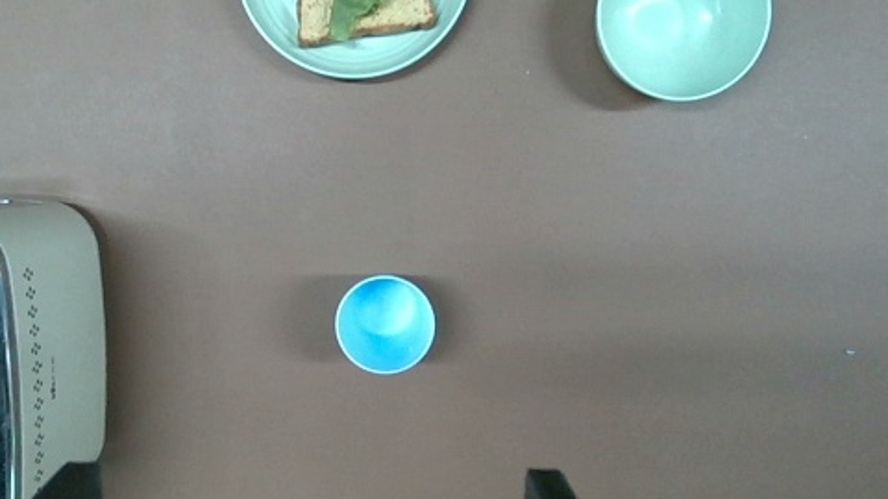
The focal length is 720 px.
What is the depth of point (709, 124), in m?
0.617
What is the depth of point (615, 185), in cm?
62.4
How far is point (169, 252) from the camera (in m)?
0.643
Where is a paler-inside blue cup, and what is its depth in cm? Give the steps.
Location: (383, 313)
Opposite edges: (335, 325), (433, 325)
Apparent span = 433 - 335 = 98 px
True span: about 8.2 cm
Depth = focal length * true span / apparent span = 720 * 8.2 / 98 = 60.2 cm
